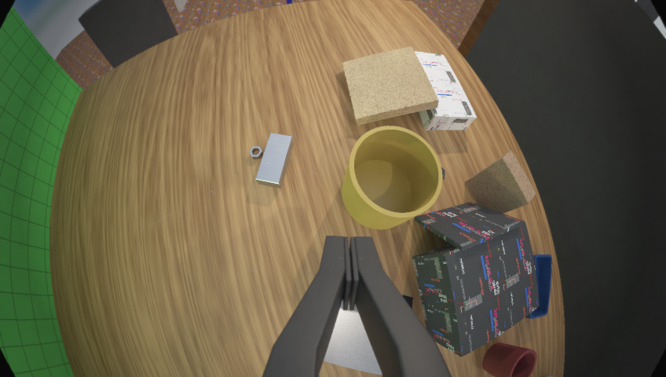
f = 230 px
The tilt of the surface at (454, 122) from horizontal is 90 deg.
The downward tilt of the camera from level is 72 deg.
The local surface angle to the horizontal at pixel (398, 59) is 20 deg.
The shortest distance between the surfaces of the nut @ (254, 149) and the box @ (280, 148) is 0.005 meters.
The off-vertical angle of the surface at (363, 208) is 0 deg.
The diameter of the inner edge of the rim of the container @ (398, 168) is 0.073 meters.
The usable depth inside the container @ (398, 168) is 0.063 meters.
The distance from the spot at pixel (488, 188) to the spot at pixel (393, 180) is 0.111 meters.
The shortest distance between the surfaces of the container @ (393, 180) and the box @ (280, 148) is 0.062 meters.
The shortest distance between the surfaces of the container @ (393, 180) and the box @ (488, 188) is 0.073 meters.
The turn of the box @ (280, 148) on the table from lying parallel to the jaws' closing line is 82 deg.
